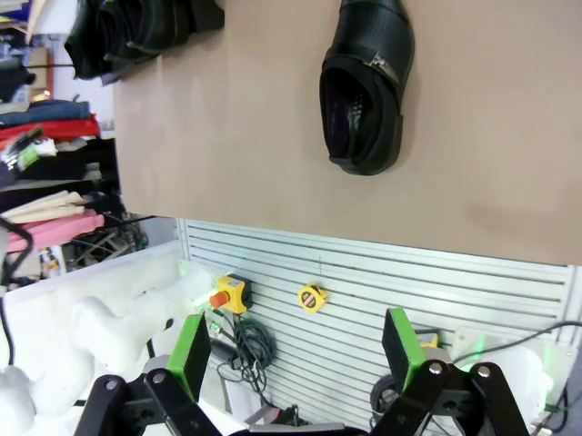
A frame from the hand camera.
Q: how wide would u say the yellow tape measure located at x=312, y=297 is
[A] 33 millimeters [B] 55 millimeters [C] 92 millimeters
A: [B] 55 millimeters
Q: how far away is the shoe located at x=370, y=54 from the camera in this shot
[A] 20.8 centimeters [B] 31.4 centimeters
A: [B] 31.4 centimeters
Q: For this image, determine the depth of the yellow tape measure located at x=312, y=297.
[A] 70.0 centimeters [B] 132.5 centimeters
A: [A] 70.0 centimeters
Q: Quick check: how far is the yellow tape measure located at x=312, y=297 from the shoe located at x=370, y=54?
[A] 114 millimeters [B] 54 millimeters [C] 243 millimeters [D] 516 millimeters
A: [D] 516 millimeters
